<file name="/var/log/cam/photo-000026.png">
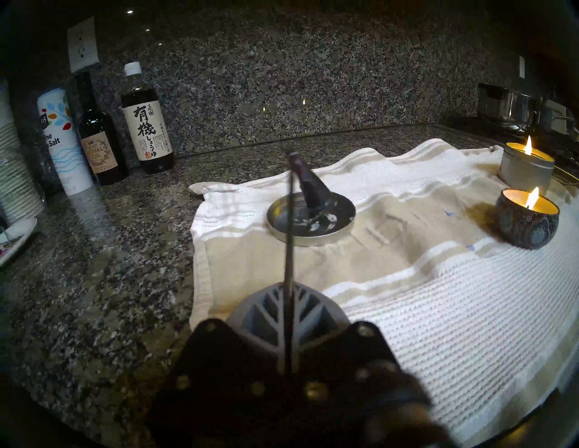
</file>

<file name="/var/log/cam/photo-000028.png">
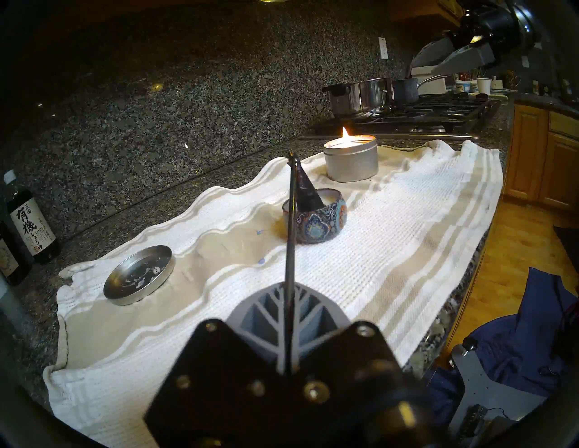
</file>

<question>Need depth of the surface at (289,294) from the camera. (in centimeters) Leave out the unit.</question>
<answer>10.3</answer>
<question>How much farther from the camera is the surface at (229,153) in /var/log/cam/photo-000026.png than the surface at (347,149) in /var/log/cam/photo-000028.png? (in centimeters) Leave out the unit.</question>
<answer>18.3</answer>
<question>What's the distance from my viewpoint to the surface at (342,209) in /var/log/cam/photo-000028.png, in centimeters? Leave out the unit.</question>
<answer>19.8</answer>
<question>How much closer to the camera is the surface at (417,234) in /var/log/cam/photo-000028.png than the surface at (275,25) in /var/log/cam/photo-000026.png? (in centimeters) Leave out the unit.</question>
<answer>22.2</answer>
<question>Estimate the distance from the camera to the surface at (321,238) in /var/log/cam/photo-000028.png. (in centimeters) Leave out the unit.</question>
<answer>19.8</answer>
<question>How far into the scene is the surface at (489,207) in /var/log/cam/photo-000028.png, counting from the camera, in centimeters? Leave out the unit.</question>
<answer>19.2</answer>
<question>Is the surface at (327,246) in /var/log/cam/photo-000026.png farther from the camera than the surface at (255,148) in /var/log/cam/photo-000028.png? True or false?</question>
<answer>False</answer>
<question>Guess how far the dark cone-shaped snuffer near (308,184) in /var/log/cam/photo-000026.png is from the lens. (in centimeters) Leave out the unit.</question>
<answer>18.8</answer>
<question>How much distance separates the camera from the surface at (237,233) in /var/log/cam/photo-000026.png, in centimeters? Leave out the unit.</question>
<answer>19.8</answer>
